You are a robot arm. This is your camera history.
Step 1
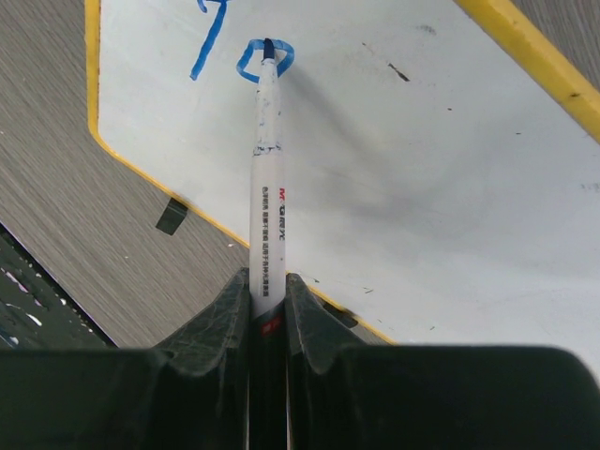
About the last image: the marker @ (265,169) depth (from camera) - 12 cm
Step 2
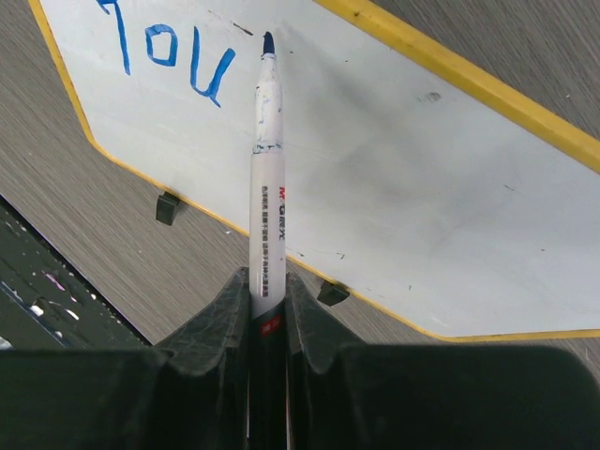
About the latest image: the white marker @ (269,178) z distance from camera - 11 cm
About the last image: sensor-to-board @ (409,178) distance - 16 cm
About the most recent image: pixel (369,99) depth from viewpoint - 13 cm
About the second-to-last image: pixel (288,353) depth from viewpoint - 10 cm
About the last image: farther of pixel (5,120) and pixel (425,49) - Pixel (5,120)
